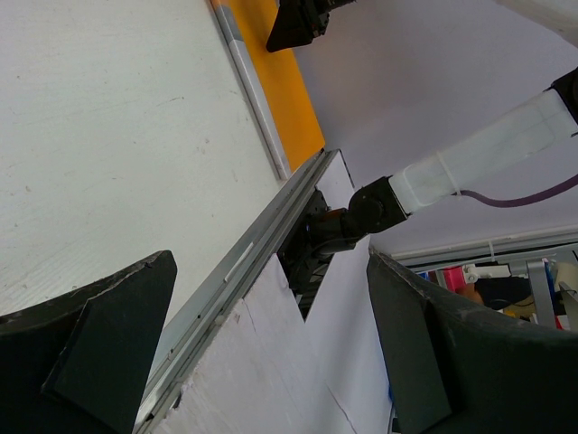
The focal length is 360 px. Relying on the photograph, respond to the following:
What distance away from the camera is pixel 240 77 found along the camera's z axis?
46.5 centimetres

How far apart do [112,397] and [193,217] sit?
9.53 inches

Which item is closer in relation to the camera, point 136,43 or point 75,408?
point 75,408

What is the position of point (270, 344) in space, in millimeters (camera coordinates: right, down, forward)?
(-13, 138, 393)

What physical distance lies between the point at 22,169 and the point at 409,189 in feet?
1.273

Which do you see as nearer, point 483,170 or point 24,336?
point 24,336

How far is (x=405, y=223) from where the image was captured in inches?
31.58

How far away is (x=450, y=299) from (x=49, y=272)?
22.0 centimetres

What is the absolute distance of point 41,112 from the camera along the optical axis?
22.8 cm

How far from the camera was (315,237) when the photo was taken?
0.513 m

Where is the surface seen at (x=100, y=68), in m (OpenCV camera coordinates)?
(-0.143, -0.119, 0.275)

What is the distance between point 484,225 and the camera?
2.452ft

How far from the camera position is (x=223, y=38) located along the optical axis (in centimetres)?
44.9

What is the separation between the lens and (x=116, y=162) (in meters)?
0.270

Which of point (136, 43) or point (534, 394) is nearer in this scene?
point (534, 394)

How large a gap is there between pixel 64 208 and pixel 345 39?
592 mm

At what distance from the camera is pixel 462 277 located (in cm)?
145.8

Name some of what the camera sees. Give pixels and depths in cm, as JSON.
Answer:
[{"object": "rail", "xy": [263, 239], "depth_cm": 43.9}, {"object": "folder", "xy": [284, 90], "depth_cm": 56.8}]
